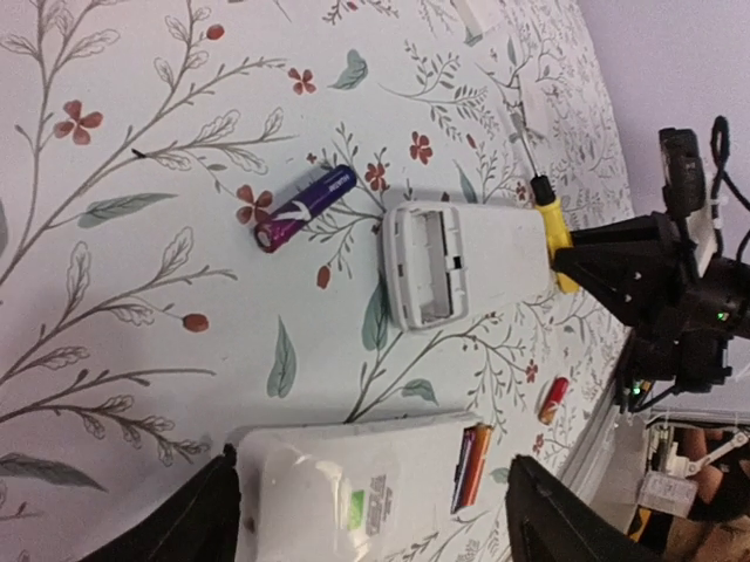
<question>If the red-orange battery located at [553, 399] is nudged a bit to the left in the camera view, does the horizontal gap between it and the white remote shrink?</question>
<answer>yes</answer>
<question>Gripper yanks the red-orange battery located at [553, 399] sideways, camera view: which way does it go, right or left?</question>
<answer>left</answer>
